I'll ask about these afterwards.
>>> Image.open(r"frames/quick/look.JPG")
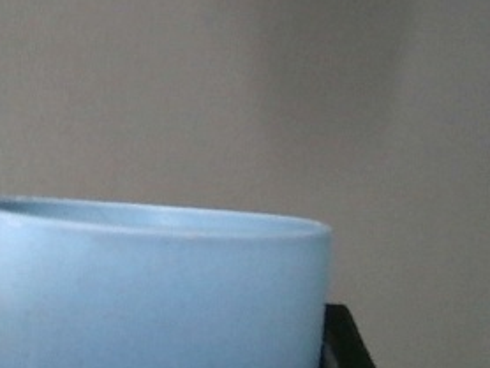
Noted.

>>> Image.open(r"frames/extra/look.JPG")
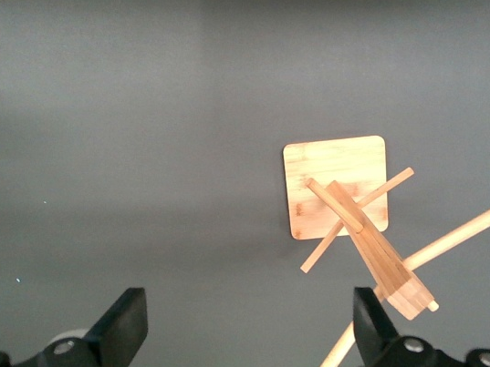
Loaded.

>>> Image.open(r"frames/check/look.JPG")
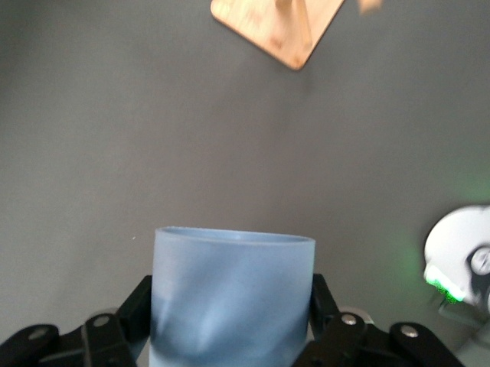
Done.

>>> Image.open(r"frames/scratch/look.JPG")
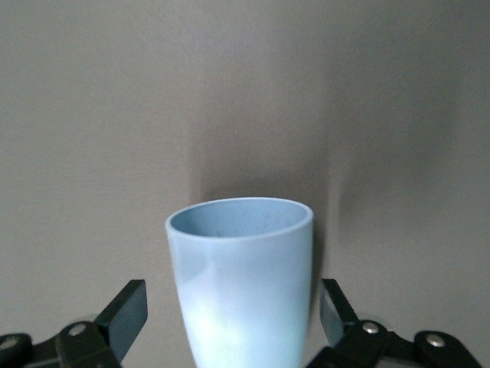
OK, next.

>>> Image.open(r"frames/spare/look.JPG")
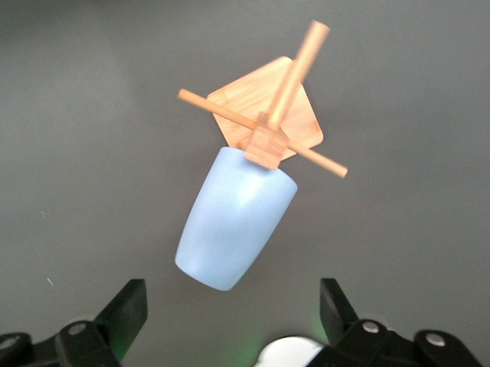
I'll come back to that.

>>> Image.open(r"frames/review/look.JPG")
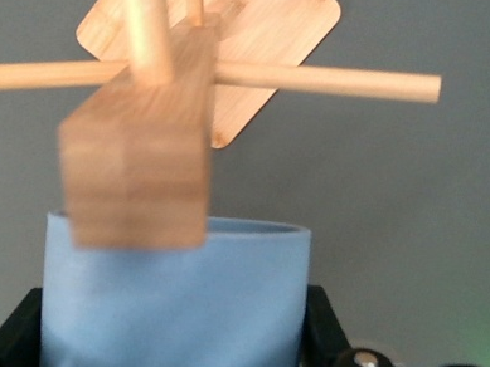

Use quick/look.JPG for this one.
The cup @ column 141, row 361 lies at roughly 4.3 inches from the camera.
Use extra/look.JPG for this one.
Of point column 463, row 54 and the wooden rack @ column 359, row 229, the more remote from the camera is point column 463, row 54.
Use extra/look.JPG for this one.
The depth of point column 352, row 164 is 21.8 inches.
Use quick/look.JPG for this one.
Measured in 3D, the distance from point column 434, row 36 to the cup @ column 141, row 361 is 12.0 inches.
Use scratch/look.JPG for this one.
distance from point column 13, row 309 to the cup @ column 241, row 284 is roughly 7.7 inches
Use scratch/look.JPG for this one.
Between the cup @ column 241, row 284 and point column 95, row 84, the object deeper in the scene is point column 95, row 84.
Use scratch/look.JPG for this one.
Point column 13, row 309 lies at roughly 8.6 inches from the camera.
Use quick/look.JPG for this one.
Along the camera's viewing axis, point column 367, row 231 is 15.3 inches out.
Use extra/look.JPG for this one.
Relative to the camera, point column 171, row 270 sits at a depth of 24.6 inches.
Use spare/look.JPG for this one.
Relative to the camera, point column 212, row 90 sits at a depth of 20.6 inches.
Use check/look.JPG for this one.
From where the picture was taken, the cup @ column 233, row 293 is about 4.2 inches away.
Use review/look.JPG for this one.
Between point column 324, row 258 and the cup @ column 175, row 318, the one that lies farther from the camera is point column 324, row 258.
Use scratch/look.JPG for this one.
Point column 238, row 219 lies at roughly 7.3 inches from the camera.
